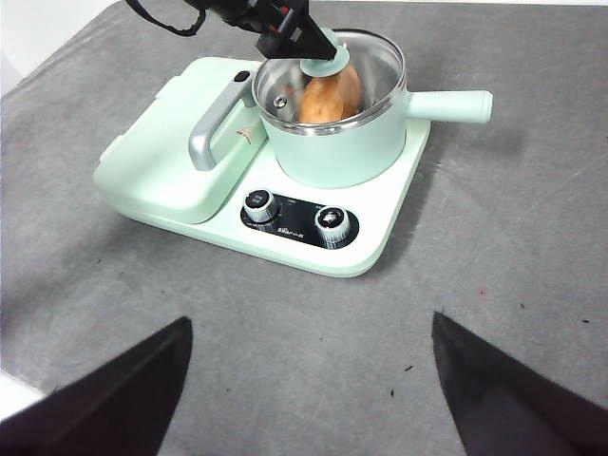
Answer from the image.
Measured from the camera, the spot at pixel <140, 379> is 9 cm away.
The distance of the spot at pixel <269, 372> from the spot at pixel <33, 336> is about 29 cm.
The distance from the camera to the spot at pixel <54, 51> is 91 cm.
In the comparison between the spot at pixel <27, 244> and the spot at pixel <370, 281>, the closer to the camera is the spot at pixel <370, 281>.
In the comparison between the spot at pixel <33, 336> and the spot at pixel <507, 58>, the closer to the camera is the spot at pixel <33, 336>.
